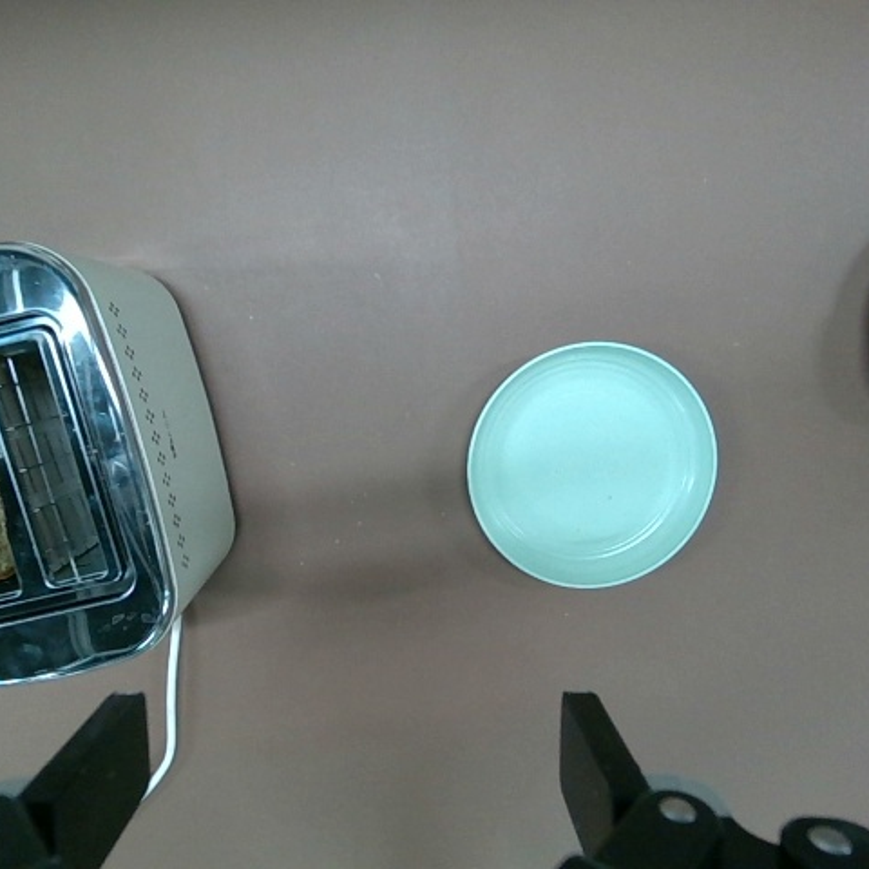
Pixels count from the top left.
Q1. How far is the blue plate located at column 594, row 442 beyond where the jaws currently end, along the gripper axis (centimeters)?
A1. Approximately 40.7 centimeters

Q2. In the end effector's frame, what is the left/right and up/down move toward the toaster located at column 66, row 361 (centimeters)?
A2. Left: 17.3 centimeters, then up: 8.7 centimeters

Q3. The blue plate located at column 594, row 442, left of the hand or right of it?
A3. Right

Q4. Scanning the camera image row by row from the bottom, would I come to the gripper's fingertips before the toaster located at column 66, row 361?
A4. Yes

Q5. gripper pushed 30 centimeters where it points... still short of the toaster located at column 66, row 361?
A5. No

